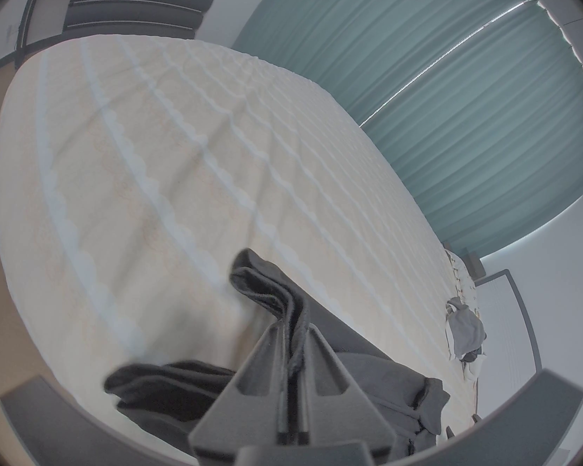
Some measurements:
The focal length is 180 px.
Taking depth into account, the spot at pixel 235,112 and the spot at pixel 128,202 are 21.9 centimeters apart.
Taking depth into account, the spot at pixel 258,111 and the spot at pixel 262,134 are 7.5 centimeters apart.
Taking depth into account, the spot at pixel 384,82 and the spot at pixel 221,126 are 156.1 centimeters apart.
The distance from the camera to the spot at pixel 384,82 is 106.2 centimeters.
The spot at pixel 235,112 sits 24.8 centimeters from the camera.
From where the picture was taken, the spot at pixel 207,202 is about 16.1 centimeters away.
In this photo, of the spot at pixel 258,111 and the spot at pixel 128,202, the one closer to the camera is the spot at pixel 128,202.
